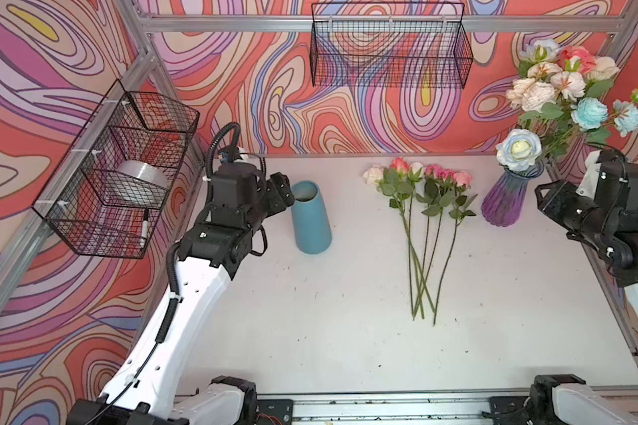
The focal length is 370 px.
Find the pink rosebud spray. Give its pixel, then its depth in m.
(576, 58), 0.773 m
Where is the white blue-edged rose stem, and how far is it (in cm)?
(520, 149), 72.2 cm
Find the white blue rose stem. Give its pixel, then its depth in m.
(544, 51), 0.825 m
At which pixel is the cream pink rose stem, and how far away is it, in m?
(605, 68), 0.827 m
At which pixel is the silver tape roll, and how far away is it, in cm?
(137, 180), 70.4 cm
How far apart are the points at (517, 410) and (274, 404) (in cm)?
49.9
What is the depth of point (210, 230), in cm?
52.0
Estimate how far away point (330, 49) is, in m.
1.000
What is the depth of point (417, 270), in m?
0.963
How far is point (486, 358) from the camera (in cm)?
82.8
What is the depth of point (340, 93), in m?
1.111
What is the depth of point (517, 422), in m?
0.745
